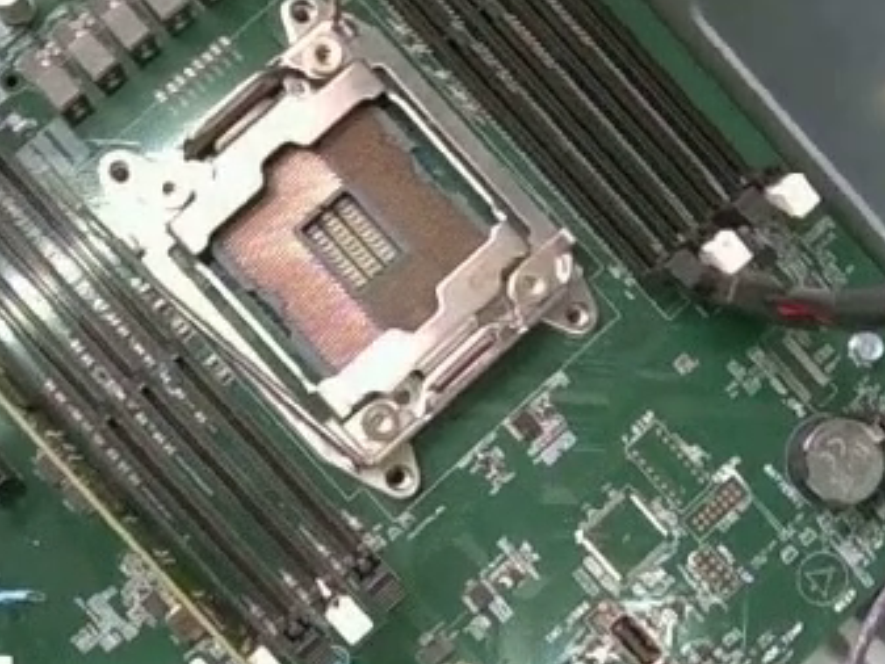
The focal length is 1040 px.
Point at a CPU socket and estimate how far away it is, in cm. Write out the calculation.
Position in the image: (334, 229)
Endpoints: (221, 106), (473, 377)
Size in pixels = sqrt((473 - 221)**2 + (377 - 106)**2) = 370 px
Real size ~ 8.3 cm
Distance from the camera = focal length * real size / size in pixels = 1040 * 8.3 / 370 = 23.3 cm
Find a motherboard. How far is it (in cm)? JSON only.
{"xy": [124, 368], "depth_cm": 23.2}
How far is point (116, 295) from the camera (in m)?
0.233
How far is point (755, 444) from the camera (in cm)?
24.3
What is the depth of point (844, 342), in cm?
24.5
